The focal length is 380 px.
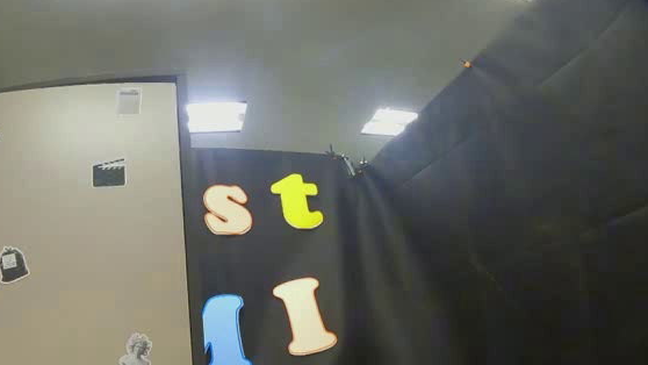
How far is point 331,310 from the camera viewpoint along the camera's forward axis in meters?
1.12

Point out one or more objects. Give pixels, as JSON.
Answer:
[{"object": "cabinet", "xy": [73, 310]}]

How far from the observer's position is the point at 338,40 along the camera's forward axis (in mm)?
2545

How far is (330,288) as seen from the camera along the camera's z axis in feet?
3.81

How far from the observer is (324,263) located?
1.20 meters

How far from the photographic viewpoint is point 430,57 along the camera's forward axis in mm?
2776
